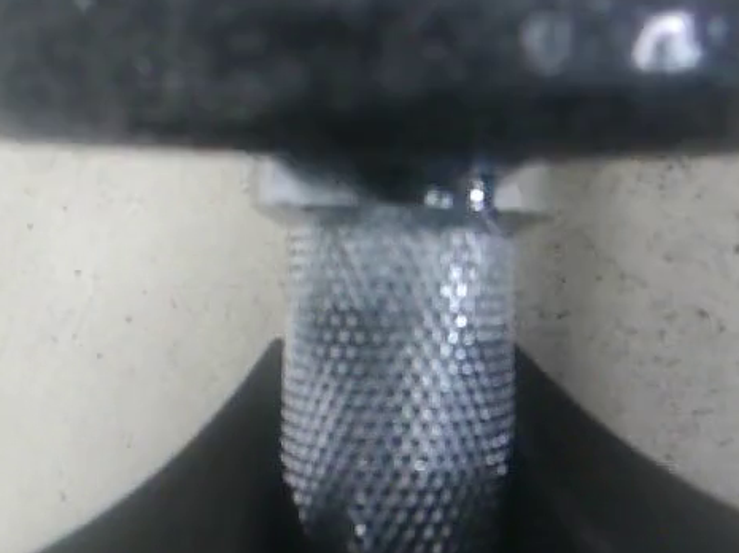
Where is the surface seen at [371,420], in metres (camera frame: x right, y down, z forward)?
(0.000, 0.016, 0.086)

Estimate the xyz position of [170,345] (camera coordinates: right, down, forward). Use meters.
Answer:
(-0.036, 0.013, 0.145)

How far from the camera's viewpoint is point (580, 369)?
11.4 centimetres

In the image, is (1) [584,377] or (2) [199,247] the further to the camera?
(2) [199,247]

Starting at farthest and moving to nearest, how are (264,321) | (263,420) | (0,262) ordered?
(0,262) → (264,321) → (263,420)

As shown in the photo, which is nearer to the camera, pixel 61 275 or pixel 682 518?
pixel 682 518

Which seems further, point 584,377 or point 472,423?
point 584,377

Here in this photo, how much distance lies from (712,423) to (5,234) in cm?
13.7

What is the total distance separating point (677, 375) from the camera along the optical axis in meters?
0.108

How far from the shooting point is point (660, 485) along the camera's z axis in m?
0.082

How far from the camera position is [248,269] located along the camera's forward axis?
138 mm

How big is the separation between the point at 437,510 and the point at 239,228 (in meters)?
0.070

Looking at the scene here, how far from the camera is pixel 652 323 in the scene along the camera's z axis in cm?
11.0

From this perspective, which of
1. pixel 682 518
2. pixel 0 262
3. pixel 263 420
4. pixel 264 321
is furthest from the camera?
pixel 0 262

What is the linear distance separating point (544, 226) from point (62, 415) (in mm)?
99

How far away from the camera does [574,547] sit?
6.9 cm

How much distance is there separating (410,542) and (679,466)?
43 millimetres

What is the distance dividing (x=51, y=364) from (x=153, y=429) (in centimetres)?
2.8

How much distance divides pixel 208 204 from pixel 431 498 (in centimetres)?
7.7

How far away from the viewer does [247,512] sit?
7.6 centimetres

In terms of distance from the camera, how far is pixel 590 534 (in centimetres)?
7.0

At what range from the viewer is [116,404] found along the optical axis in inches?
5.86

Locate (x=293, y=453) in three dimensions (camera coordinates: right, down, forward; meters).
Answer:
(-0.009, 0.020, 0.092)
